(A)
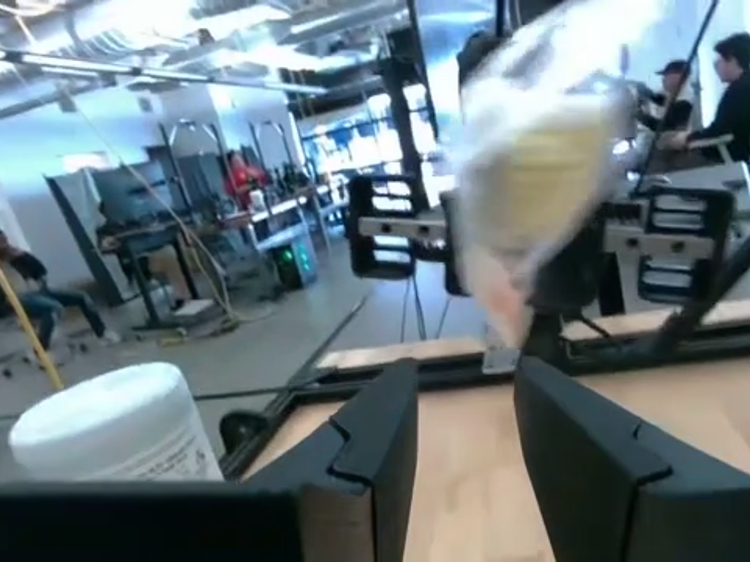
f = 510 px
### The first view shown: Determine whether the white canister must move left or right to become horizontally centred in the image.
right

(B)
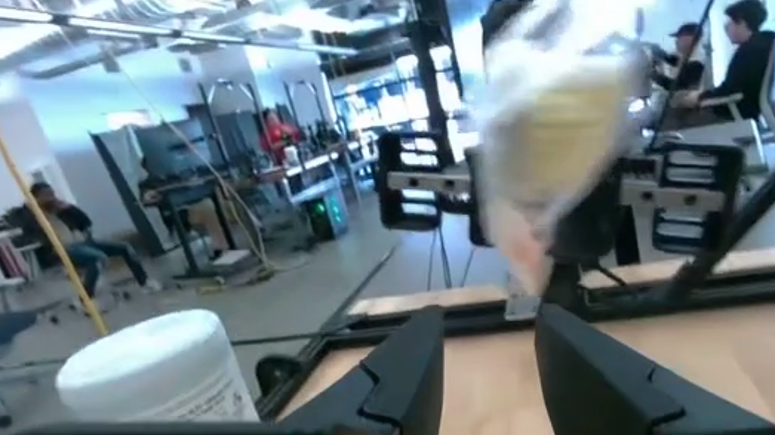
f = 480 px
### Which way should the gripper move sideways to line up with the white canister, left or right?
left

